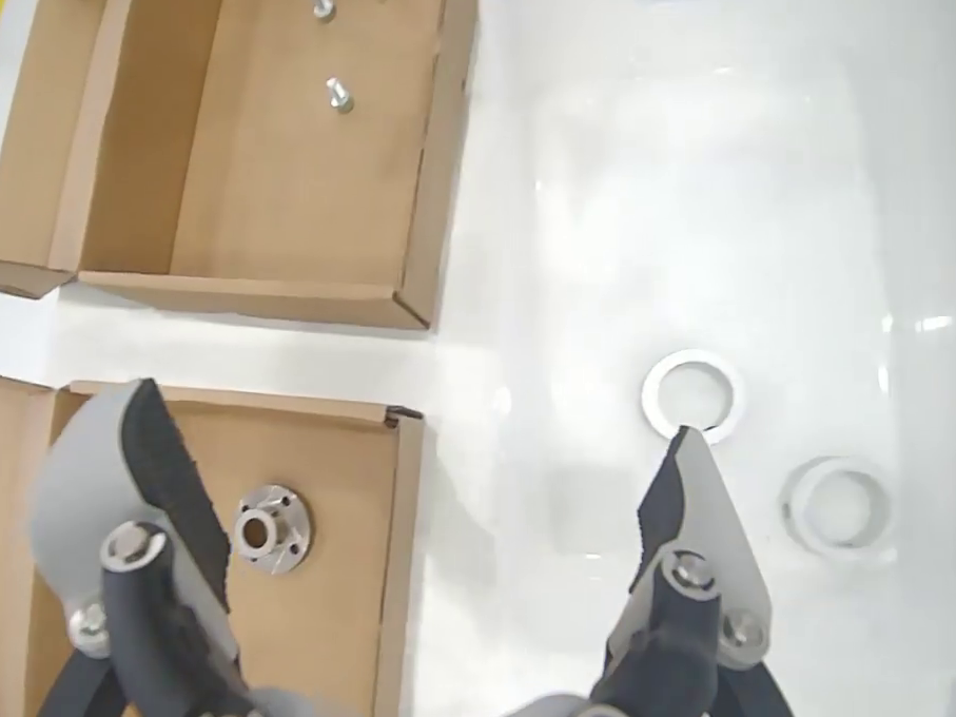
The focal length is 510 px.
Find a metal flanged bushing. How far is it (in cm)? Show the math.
Location: (270, 534)
Edge pixels: (263, 569), (284, 487)
Size in pixels = sqrt((284 - 263)^2 + (569 - 487)^2) = 85 px
Actual size: about 5.3 cm
Distance from the camera = focal length * actual size / size in pixels = 510 * 5.3 / 85 = 31.8 cm
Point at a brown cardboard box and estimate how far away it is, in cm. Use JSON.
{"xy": [181, 158], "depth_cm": 35.8}
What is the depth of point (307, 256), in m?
0.33
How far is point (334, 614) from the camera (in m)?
0.30
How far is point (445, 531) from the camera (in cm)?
29.3
